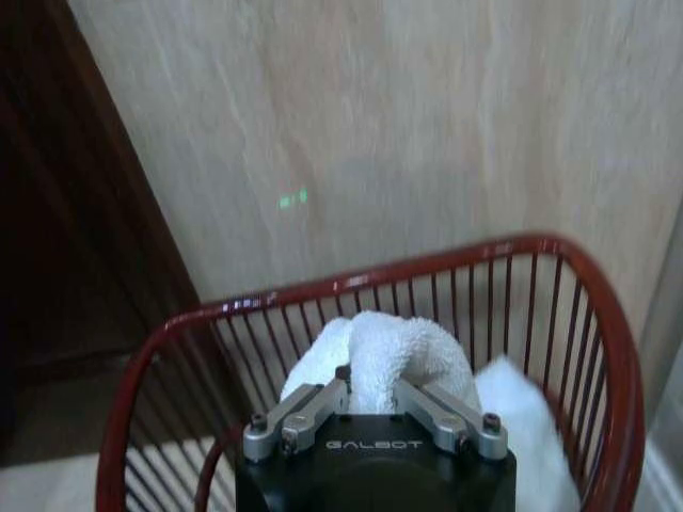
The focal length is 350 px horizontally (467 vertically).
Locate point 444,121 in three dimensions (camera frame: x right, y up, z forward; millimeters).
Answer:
(87, 93, 300)

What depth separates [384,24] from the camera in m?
0.269

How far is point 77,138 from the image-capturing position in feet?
0.998

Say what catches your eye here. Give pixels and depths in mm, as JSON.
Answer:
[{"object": "towel", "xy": [388, 357], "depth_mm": 162}]

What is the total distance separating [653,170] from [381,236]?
0.248 meters

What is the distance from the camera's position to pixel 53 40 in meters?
0.266

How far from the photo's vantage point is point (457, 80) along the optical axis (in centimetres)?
28.5

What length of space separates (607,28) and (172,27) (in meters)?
0.341

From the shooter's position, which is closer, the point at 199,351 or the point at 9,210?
the point at 199,351

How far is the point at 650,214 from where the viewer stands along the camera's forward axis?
32.6 cm

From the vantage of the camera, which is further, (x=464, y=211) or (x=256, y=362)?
(x=256, y=362)

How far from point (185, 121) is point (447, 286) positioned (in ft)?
0.901

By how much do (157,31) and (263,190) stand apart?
0.129 metres

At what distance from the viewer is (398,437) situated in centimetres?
12.9

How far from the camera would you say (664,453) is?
39.5 cm

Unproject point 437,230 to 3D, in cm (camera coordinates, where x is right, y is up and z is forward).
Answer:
(9.3, 2.5, 34.9)

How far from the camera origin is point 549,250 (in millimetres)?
292

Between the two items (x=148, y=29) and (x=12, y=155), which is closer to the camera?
(x=148, y=29)
